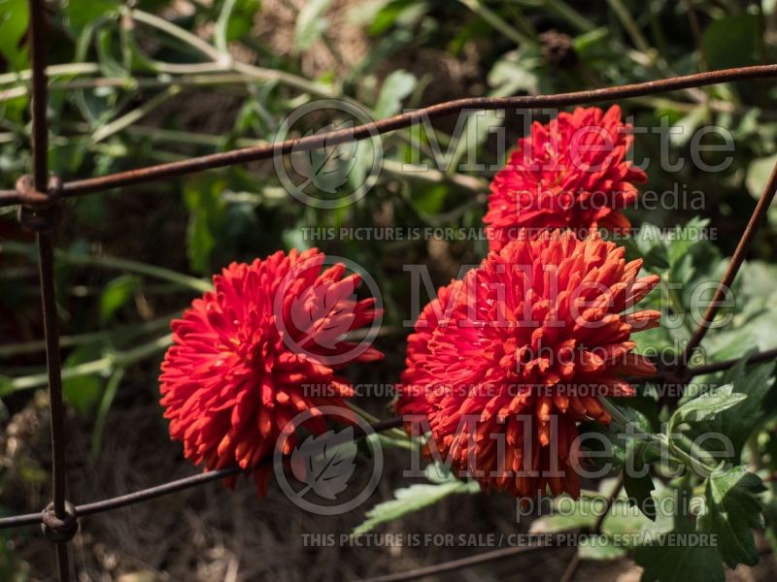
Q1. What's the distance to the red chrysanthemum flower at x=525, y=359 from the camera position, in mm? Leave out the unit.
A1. 322

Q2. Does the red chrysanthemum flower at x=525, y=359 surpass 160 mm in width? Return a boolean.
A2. false

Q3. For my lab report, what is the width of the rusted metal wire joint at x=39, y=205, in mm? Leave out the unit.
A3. 14

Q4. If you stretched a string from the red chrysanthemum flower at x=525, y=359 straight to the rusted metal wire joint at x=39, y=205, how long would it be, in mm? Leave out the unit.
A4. 120

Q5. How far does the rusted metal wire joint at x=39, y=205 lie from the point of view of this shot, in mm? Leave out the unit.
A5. 323

